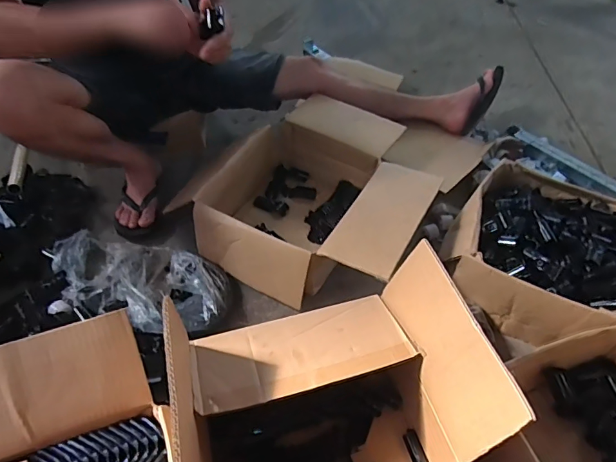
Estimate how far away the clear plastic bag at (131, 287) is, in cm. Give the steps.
Edge pixels: (51, 267), (230, 306)
Real size ≈ 36.5 cm
Size in pixels = √((230 - 51)² + (306 - 267)²) = 183 px
Focal length ≈ 430 px
Distance = focal length · real size / size in pixels = 430 · 36.5 / 183 = 85.8 cm
